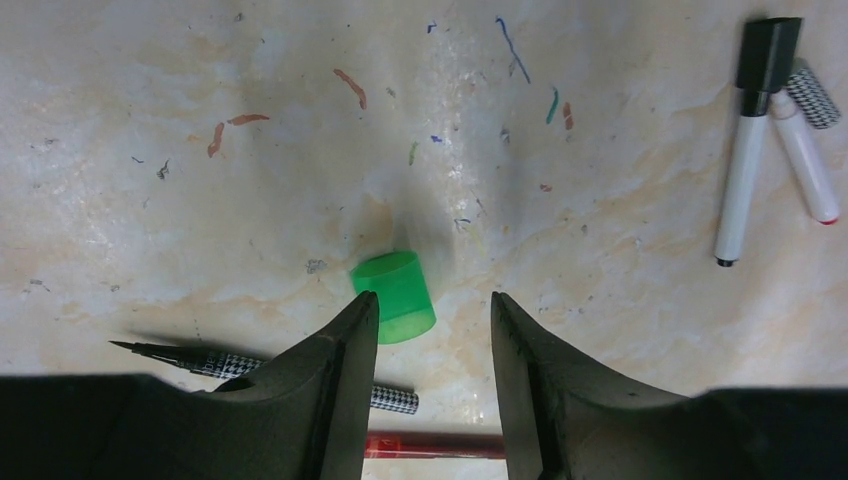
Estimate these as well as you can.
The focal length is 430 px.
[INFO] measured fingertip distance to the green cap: 18mm
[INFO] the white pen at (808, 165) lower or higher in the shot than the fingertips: Higher
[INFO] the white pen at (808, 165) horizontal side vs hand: Right
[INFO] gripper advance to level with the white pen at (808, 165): 64mm
